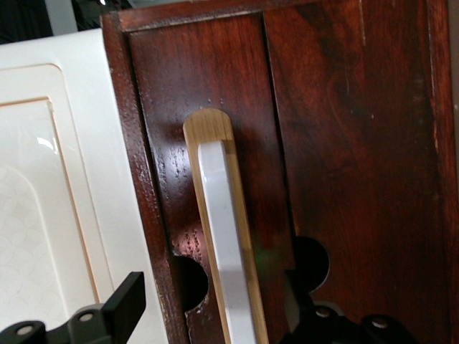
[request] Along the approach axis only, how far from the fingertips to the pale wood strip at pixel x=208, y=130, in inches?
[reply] 0.6 inches
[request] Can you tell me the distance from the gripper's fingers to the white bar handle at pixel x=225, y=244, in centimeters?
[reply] 2.6 centimeters
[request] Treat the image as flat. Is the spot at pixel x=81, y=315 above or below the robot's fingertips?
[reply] below
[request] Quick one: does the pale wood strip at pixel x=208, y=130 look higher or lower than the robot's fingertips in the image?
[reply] higher
